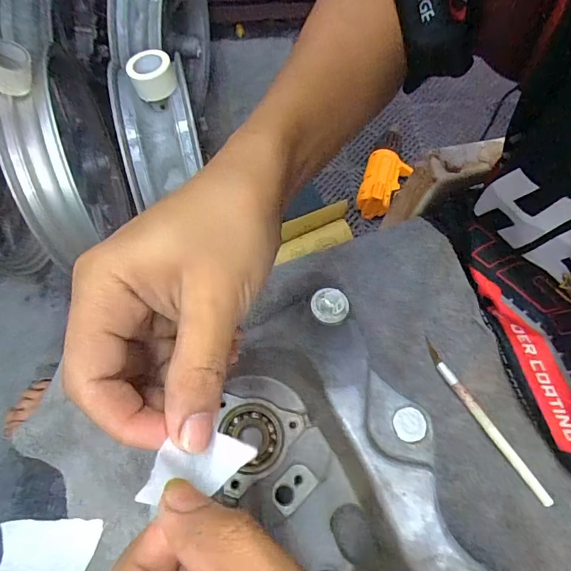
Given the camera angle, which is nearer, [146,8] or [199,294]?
[199,294]

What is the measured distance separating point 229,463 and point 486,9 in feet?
0.932

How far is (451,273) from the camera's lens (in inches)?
13.35

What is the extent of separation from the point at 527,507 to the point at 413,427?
0.110 metres

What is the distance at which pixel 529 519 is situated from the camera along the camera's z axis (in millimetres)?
283

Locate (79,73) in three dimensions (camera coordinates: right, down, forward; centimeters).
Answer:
(-40.7, -41.9, 81.3)

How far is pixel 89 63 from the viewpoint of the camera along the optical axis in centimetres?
84.5

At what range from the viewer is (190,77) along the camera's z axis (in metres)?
0.971

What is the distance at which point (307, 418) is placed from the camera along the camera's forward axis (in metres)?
0.303

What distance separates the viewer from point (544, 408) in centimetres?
30.2

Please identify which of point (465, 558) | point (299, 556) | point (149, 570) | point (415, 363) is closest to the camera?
point (149, 570)

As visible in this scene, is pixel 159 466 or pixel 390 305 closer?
pixel 159 466

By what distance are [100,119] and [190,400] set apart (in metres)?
0.852

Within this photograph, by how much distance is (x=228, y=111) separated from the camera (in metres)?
1.059

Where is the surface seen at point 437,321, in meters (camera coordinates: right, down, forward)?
(0.124, 0.029, 0.338)

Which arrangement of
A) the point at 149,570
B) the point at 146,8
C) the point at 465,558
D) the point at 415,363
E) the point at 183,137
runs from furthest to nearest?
the point at 146,8 > the point at 183,137 > the point at 415,363 > the point at 465,558 > the point at 149,570

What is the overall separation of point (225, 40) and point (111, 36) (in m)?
0.475

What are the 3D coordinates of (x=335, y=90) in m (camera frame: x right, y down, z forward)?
(0.028, -0.112, 0.236)

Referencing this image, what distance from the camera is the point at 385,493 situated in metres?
0.242

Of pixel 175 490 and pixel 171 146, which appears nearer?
pixel 175 490

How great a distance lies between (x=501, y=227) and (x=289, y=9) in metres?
1.167

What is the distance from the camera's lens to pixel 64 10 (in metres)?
0.763

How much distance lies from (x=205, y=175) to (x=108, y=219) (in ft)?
2.581
